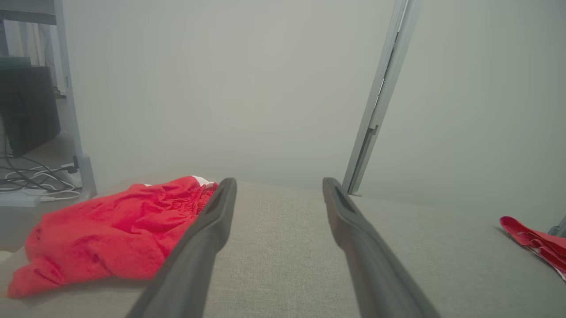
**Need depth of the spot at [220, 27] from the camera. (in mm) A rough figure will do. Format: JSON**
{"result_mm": 571}

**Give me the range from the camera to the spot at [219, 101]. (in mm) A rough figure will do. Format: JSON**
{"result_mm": 647}

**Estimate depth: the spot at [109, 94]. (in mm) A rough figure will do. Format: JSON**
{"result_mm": 595}

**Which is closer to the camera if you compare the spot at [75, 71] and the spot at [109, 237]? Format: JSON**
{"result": "spot at [109, 237]"}

